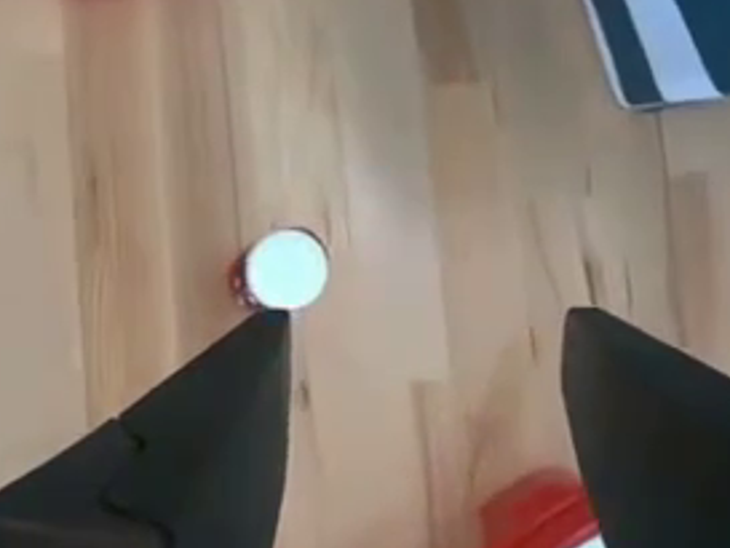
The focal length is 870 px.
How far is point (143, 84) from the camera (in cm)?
41.5
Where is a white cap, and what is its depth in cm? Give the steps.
Position in the image: (284, 271)
Edges: (244, 269), (327, 269)
Apparent size = 327 - 244 = 83 px
Physical size ≈ 3.0 cm
Distance = focal length × physical size / apparent size = 870 × 3.0 / 83 = 31.4 cm
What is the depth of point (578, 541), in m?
0.35
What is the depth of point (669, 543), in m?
0.08
